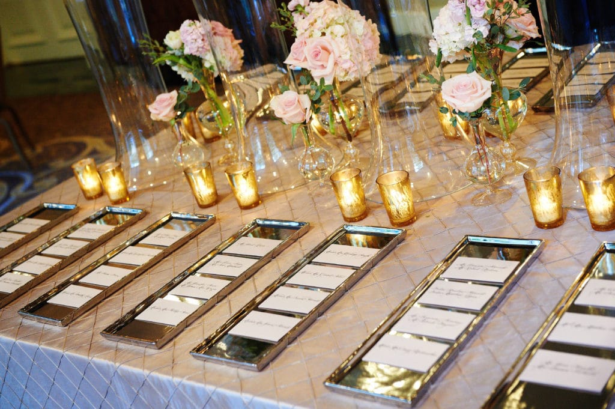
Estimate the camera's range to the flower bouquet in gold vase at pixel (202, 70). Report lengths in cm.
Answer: 172.5 cm
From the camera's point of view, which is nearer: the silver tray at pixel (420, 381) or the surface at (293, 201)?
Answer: the silver tray at pixel (420, 381)
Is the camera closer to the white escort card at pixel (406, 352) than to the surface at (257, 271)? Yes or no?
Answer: yes
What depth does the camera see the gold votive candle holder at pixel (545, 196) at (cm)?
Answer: 119.5 cm
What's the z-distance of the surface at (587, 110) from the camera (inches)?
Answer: 48.1 in
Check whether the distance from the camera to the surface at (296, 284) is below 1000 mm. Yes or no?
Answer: no
